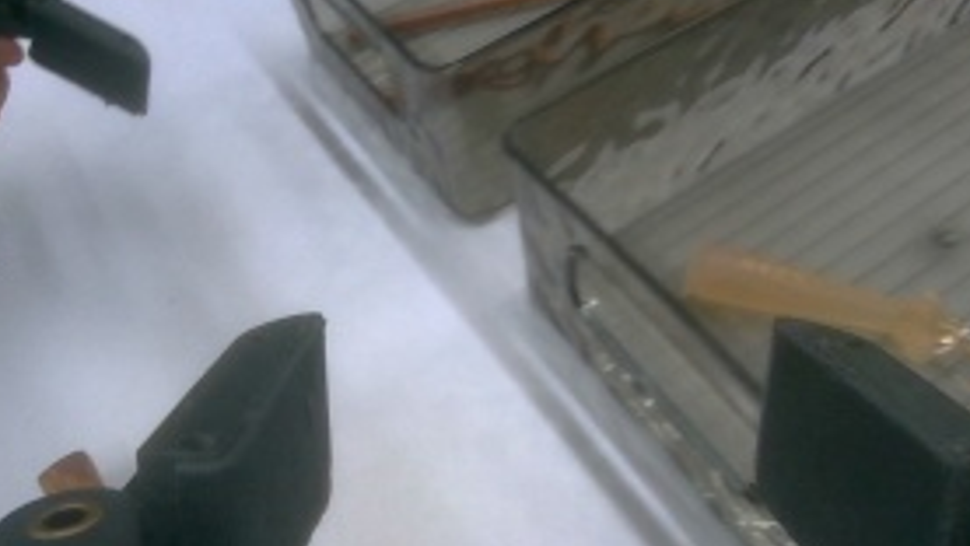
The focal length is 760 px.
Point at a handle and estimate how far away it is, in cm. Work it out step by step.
Location: (737, 278)
Opposite edges: (688, 271), (953, 335)
Size in pixels = √((953 − 688)² + (335 − 271)²) = 273 px
Actual size ≈ 8.7 cm
Distance from the camera = focal length × actual size / size in pixels = 760 × 8.7 / 273 = 24.2 cm
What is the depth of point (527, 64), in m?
0.250
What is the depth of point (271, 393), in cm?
7.7
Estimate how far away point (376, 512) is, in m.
0.240
